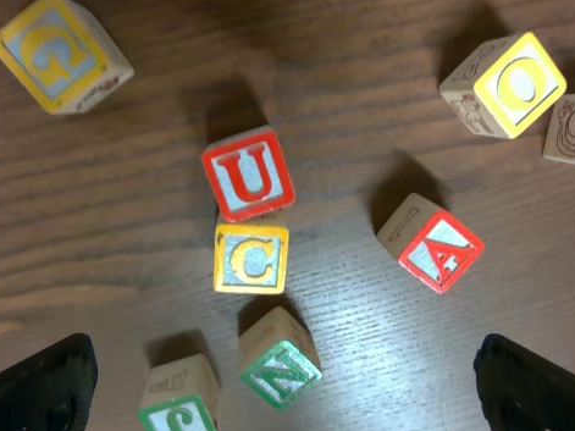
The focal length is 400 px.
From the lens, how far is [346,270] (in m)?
0.20

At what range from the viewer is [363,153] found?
188mm

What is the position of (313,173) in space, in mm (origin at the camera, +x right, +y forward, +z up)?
(12, 188, 20)

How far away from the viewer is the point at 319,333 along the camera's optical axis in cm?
21.2

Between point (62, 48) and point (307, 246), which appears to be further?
point (307, 246)

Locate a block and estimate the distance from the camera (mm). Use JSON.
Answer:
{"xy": [433, 242], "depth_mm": 170}

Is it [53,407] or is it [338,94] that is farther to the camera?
[338,94]

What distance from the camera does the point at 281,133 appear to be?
0.18 metres

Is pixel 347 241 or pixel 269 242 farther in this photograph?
pixel 347 241

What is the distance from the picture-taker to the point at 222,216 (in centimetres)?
15.8

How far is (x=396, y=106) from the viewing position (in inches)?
7.22

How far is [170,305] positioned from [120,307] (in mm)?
25

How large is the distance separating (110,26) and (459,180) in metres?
0.17

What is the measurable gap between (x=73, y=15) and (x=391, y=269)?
0.17m

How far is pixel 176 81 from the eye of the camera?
0.17 m

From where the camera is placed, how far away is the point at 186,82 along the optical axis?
17.1cm

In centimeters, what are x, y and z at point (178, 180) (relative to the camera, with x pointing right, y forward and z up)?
(-5.0, 18.2, 1.6)

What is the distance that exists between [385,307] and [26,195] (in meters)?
0.18
